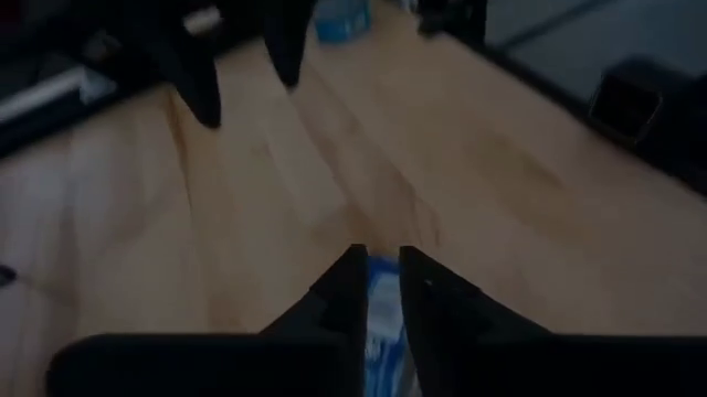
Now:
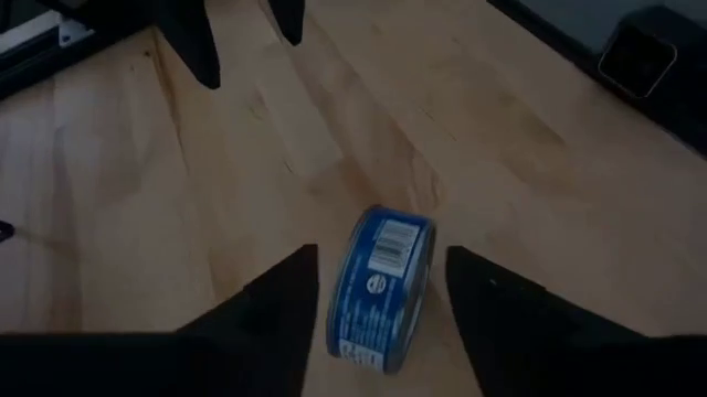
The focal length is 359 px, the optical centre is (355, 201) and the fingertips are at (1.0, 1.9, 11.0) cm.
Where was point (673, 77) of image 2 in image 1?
[661, 122]
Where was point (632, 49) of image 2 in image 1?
[619, 97]
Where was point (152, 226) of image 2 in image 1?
[154, 273]
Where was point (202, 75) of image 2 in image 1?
[200, 112]
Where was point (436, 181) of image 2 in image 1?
[437, 223]
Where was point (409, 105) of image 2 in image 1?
[410, 153]
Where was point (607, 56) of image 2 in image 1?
[596, 104]
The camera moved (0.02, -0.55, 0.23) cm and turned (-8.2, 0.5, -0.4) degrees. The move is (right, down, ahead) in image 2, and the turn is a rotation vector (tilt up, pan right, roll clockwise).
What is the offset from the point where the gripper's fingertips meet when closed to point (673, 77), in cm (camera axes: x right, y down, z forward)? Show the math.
Match in image 1: (661, 122)
Lens distortion: small
Without the rotation = (661, 122) rotated by (8.2, -0.5, 0.4) degrees = (669, 69)
Disparity in y = 69 - 77 = -8 px, too small to triangulate
Depth by eye: about 23.1 cm
Right of the camera: about 20.7 cm
Down from the camera: about -8.1 cm
Offset = (right, down, depth) - fingertips = (20.7, -8.1, 23.1) - (1.0, 1.9, 11.0) = (19.7, -10.0, 12.1) cm
Is that point where the fingertips would close? no
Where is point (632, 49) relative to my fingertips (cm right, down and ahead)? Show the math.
Match in image 1: (619, 97)
Lens distortion: small
Without the rotation = (619, 97) rotated by (8.2, -0.5, 0.4) degrees = (629, 41)
Disparity in y = 41 - 49 = -8 px, too small to triangulate
Depth by eye: about 23.9 cm
Right of the camera: about 18.7 cm
Down from the camera: about -10.3 cm
Offset = (right, down, depth) - fingertips = (18.7, -10.3, 23.9) - (1.0, 1.9, 11.0) = (17.7, -12.2, 12.9) cm
Is that point where the fingertips would close? no
